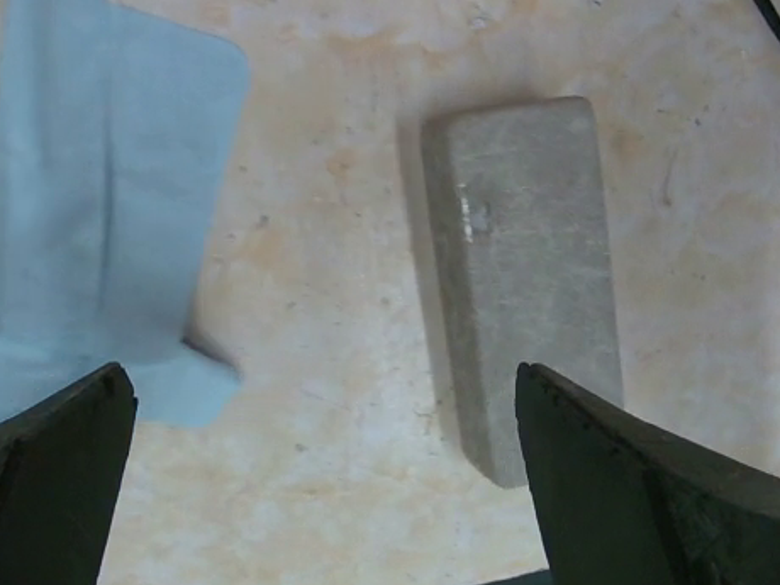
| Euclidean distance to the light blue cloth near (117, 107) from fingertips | 165 millimetres. |
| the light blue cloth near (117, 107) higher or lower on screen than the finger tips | Higher. |
